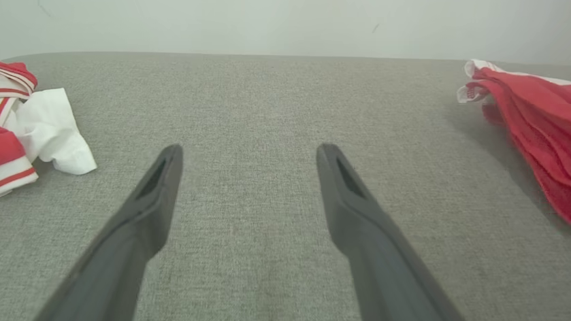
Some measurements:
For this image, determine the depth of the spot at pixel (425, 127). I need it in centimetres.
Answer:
approx. 30.7 cm
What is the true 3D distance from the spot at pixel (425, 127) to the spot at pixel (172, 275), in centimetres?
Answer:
approx. 24.5 cm
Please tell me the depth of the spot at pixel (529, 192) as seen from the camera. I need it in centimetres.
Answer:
approx. 25.6 cm
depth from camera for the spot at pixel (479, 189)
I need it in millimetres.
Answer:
approx. 253 mm
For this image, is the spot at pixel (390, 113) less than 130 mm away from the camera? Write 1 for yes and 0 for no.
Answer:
0
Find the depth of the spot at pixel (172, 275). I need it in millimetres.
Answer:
approx. 179 mm
